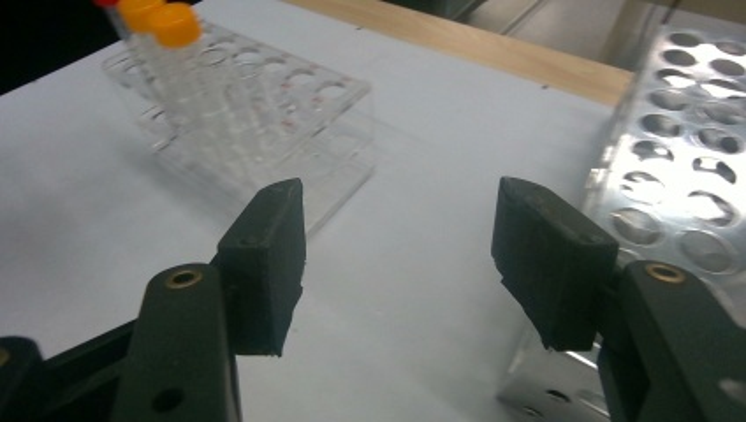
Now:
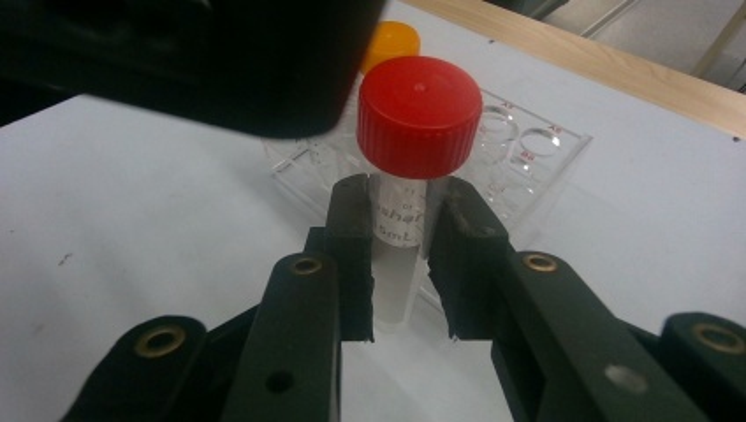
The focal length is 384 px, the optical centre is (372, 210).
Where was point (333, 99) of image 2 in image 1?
moved
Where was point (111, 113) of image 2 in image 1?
[8, 117]
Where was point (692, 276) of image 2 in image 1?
[491, 192]
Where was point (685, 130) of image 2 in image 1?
[507, 84]
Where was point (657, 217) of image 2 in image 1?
[473, 151]
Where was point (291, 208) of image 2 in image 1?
[169, 177]
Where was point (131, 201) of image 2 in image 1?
[25, 187]
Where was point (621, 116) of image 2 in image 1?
[459, 78]
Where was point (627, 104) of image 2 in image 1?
[465, 68]
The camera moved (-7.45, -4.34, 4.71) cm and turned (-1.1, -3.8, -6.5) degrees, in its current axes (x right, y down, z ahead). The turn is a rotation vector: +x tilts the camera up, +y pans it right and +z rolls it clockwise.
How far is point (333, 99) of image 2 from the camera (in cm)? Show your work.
Match in image 1: it moved, so can't triangulate
Depth by eye ≈ 4.4 cm
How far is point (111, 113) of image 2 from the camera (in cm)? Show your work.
Match in image 1: (8, 117)
Lens distortion: small
Without the rotation = (8, 117) rotated by (1.1, 3.8, 6.5) degrees = (64, 77)
Parallax in x = 64 - 111 = -47 px
Pixels from centre = 64 - 372 = -308 px
Depth = (focal length * move right - pixels from centre * move ahead) / parallax = (384 * (-7.45) - (-308) * 4.71) / (-47) = (-2860.8 - (-1450.68)) / (-47) = -1410.12 / (-47) = 30.0 cm
